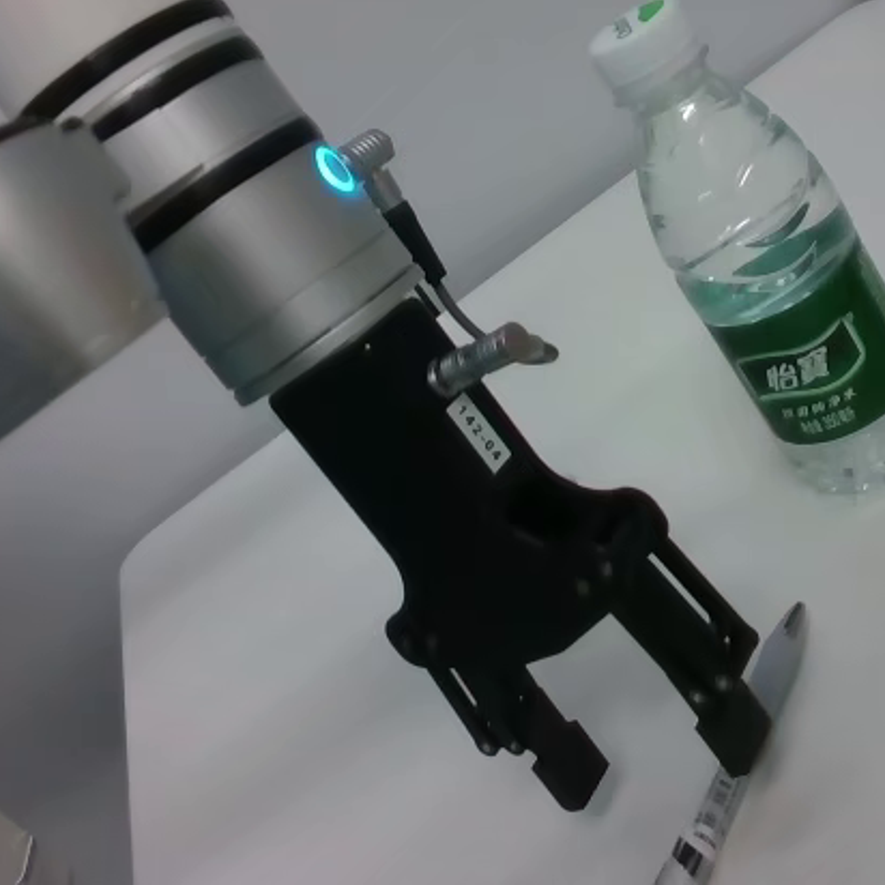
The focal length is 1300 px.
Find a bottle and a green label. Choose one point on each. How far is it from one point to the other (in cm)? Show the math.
Bottle: at (763, 250), depth ≈ 40.2 cm
Green label: at (830, 364), depth ≈ 41.8 cm
Difference across the image ≈ 4.2 cm
Depth difference = 41.8 - 40.2 = 1.6 cm
Straight-line distance = sqrt(difference across the image^2 + depth difference^2) = sqrt(4.2^2 + 1.6^2) = 4.5 cm
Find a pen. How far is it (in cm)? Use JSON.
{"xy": [709, 819], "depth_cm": 35.9}
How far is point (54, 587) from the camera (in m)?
0.791
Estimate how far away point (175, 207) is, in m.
0.298
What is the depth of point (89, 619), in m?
0.804
